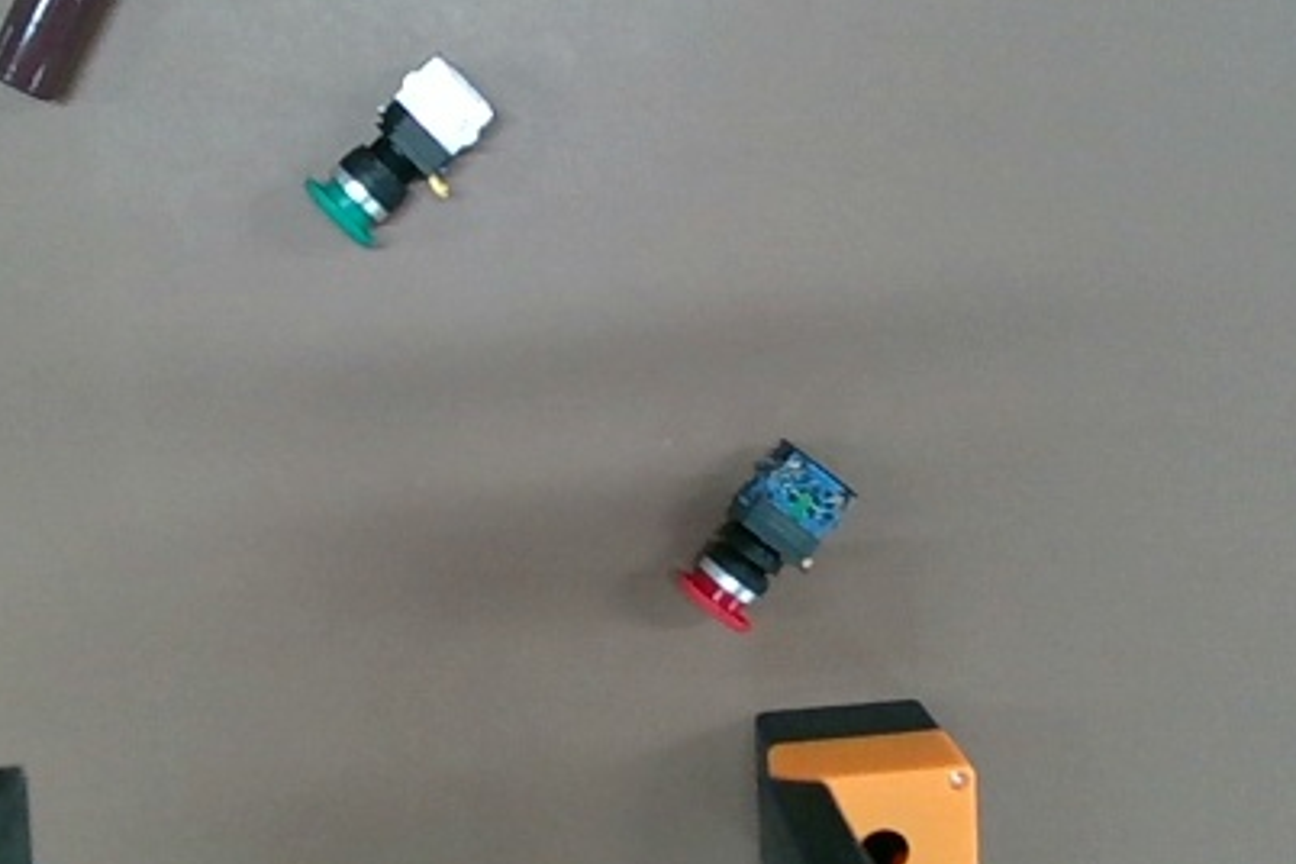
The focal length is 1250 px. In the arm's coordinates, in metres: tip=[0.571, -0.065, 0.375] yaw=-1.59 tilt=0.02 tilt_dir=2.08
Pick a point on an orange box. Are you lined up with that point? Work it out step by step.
Orange box: pixel (884, 791)
Where the gripper would land: (473, 376)
Offset right in the picture ≈ 0.165 m
Offset up in the picture ≈ -0.163 m
Picture right, in the arm's axes = (cos(yaw), sin(yaw)) = (cos(-1.59), sin(-1.59)) = (-0.019, -1.000)
Picture up, in the arm's axes = (-sin(yaw), cos(yaw)) = (1.000, -0.019)
Move = offset right × picture right + offset up × picture up = 0.165 × (-0.019, -1.000) + (-0.163) × (1.000, -0.019) = (-0.166, -0.162) m
New position = tip + move = (0.571, -0.065) + (-0.166, -0.162) = (0.405, -0.227) m
Distance to move = √((-0.166)² + (-0.162)²) = 0.232 m
Lined up (within 0.02 m)? 0.232 ≥ 0.02, so no
